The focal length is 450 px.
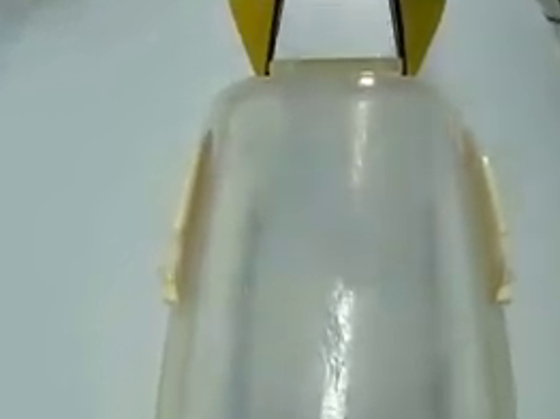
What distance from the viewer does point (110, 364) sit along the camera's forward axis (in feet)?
0.786

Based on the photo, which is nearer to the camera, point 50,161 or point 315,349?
point 315,349

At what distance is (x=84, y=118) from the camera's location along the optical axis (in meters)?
0.368

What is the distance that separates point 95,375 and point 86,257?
0.082 meters

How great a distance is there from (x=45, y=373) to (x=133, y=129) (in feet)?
0.638

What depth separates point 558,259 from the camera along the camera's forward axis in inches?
9.55

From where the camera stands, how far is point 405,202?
21.4cm

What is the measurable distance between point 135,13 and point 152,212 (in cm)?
29.5

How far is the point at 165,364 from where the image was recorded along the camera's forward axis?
211 mm

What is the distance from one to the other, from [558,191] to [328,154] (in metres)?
0.174

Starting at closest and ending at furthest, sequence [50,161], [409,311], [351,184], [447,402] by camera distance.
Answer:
[447,402]
[409,311]
[351,184]
[50,161]

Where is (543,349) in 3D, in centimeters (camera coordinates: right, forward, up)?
(14.6, 21.2, -7.4)

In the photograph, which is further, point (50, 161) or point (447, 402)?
point (50, 161)

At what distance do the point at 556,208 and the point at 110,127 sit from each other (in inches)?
13.47

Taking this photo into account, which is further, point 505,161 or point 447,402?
point 505,161

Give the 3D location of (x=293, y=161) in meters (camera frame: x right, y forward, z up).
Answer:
(0.007, 0.225, 0.024)

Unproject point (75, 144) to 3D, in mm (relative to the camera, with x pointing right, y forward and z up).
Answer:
(-170, 350, 59)

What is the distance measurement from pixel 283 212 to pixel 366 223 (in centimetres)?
4.0

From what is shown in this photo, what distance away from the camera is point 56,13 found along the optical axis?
1.706ft

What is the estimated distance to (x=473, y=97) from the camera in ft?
1.079

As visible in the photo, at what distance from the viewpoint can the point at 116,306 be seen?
260 mm

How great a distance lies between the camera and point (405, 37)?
18.5 cm

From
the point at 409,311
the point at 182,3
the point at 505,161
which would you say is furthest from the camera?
the point at 182,3
